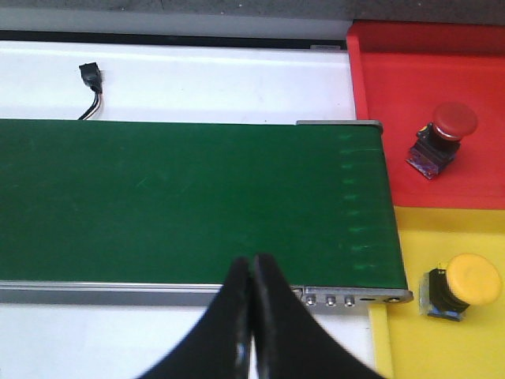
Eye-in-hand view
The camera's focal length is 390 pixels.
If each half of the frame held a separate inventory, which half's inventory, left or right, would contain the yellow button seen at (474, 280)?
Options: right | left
right
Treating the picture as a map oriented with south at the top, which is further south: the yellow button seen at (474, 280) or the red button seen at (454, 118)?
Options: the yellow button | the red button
the red button
